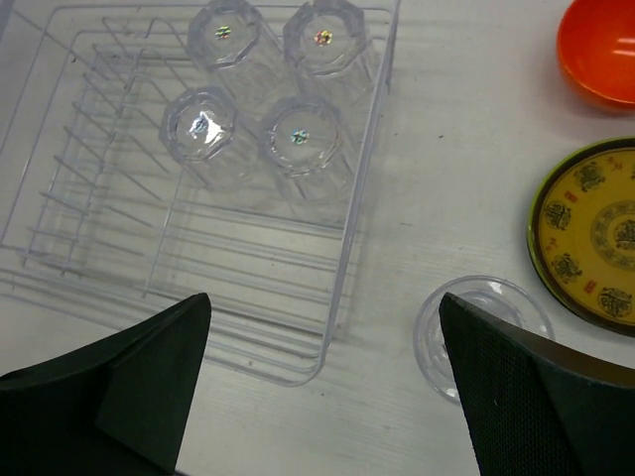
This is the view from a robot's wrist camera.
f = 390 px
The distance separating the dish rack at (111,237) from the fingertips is 37.3 cm.
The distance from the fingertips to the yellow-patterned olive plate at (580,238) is 25.4 cm.
